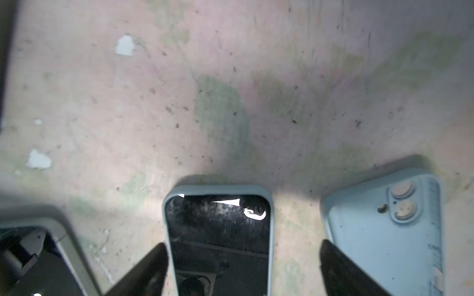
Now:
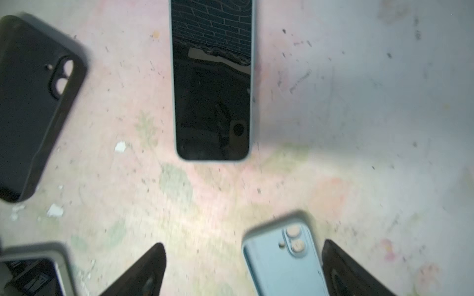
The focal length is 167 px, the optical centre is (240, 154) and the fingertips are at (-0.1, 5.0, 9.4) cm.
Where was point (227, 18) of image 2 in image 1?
out of view
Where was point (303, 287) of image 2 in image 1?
[402, 265]
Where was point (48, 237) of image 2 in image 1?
[37, 199]
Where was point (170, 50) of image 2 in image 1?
out of view
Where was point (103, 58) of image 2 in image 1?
out of view
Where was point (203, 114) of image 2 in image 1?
out of view
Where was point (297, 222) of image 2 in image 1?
[413, 174]
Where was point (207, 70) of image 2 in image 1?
out of view
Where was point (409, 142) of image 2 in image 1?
out of view
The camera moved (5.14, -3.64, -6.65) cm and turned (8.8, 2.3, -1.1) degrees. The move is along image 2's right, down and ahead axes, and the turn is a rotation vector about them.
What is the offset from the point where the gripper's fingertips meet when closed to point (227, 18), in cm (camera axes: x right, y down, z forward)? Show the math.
Same point in image 1: out of view, so can't triangulate
Depth by eye ≈ 14.8 cm
Right of the camera ≈ -1.2 cm
Down from the camera ≈ -11.4 cm
From the fingertips = (right, down, depth) - fingertips = (-1.2, -11.4, 14.8) - (-0.1, 5.0, 9.4) = (-1.1, -16.4, 5.4) cm
Between the fingers? no
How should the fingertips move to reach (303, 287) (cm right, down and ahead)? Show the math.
Same point in image 1: (402, 265)
Lens distortion: small
Corrected for the turn = (402, 265) rotated by (-8.8, -2.3, 1.1) degrees = (406, 304)
Disparity in x = 406 - 303 = 103 px
Pixels from centre = 406 - 240 = 166 px
Depth = (focal length * move right - pixels from centre * move ahead) / disparity = (167 * 5.14 - 166 * (-6.65)) / 103 = (858.38 - (-1103.9)) / 103 = 1962.28 / 103 = 19.1 cm
Right of the camera ≈ 7.1 cm
Down from the camera ≈ 14.2 cm
From the fingertips = (right, down, depth) - fingertips = (7.1, 14.2, 19.1) - (-0.1, 5.0, 9.4) = (7.2, 9.2, 9.7) cm
Between the fingers? no
